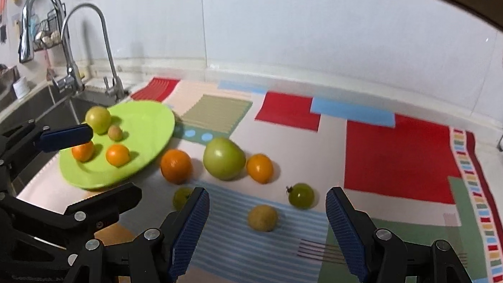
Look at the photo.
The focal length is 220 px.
Picture-wise, is the tan fruit @ <263, 218> up or down from the curved faucet?
=> down
The big green tomato @ <224, 158>: which way does the lime green plate @ <146, 117> have to move to get there, right or left?
=> right
In terms of the image's left and right, which way does the curved faucet go to reach the tan fruit @ <263, 218>?
=> right
Check this for me: is the tan fruit @ <263, 218> wider than 1.4 centimetres?
=> Yes
Given the big green tomato @ <224, 158>, is the tan fruit @ <263, 218> down or up from it in the picture?
=> down
